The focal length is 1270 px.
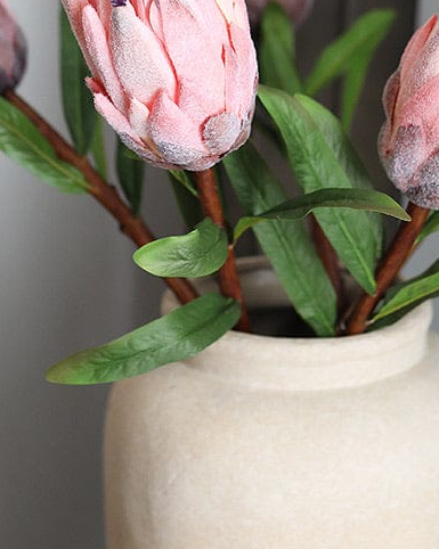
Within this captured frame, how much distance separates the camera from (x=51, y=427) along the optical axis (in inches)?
38.4

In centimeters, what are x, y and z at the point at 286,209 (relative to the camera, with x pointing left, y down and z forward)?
(-3, -3, 54)

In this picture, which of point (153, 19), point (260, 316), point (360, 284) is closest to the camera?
point (153, 19)

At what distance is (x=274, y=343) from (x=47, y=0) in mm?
403

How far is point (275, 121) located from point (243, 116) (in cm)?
6

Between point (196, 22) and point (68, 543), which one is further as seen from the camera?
point (68, 543)

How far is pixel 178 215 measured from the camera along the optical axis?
0.90 metres

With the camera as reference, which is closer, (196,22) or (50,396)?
(196,22)

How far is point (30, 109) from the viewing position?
617 mm

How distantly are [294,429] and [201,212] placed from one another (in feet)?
0.44

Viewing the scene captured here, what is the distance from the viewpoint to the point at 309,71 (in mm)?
844

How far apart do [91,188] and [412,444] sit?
0.64ft

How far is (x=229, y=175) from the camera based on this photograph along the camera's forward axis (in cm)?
59

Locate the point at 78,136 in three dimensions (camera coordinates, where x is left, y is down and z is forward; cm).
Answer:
(7, -7, 66)

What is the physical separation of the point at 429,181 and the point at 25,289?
1.67 feet

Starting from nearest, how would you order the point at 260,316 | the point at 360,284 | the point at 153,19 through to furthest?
the point at 153,19 < the point at 360,284 < the point at 260,316

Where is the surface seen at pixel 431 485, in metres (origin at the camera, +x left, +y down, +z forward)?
(-0.10, 0.10, 0.59)

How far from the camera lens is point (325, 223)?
1.83 ft

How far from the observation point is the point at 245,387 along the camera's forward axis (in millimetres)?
596

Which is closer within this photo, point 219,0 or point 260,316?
point 219,0

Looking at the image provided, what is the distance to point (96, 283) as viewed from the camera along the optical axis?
93cm

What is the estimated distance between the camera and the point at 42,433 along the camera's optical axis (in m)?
0.98

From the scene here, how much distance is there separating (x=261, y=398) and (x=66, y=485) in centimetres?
43
